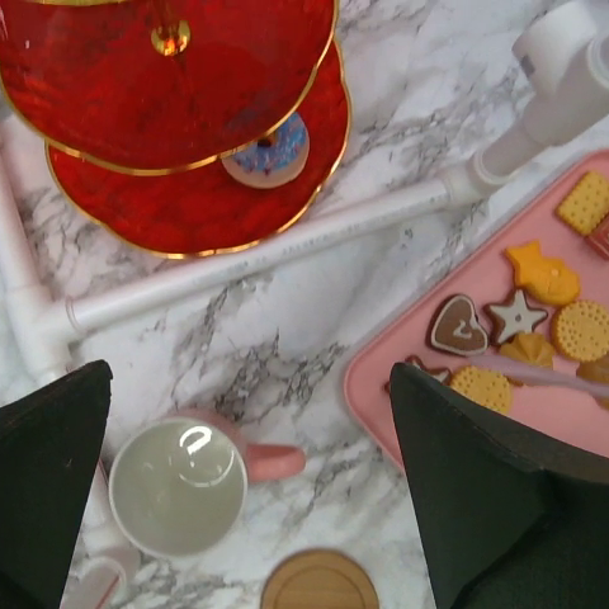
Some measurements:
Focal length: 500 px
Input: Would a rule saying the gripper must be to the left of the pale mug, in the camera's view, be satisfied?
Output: No
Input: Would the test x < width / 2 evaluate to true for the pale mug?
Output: Yes
